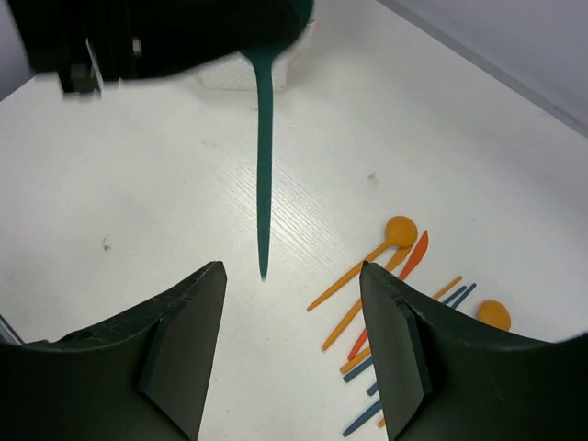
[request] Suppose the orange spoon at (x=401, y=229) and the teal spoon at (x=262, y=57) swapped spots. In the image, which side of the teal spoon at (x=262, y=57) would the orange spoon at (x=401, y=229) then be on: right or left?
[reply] Left
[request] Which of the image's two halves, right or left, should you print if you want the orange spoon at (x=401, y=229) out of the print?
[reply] Left
